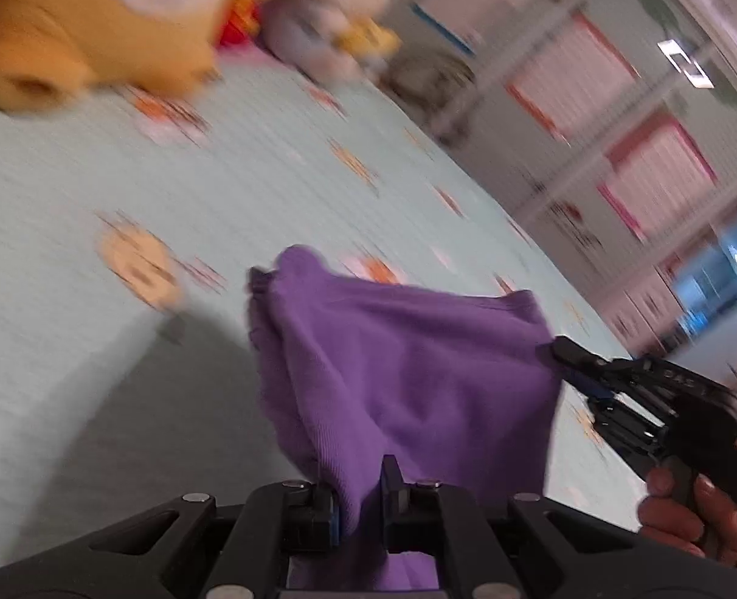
1. Depth to the surface at (438, 186), please. Use cm. Just the number.
117.0
2. Depth to the surface at (320, 502), please. Use cm. Just the number.
10.2
3. Depth to the surface at (506, 136), please. Use cm. Just the number.
221.5
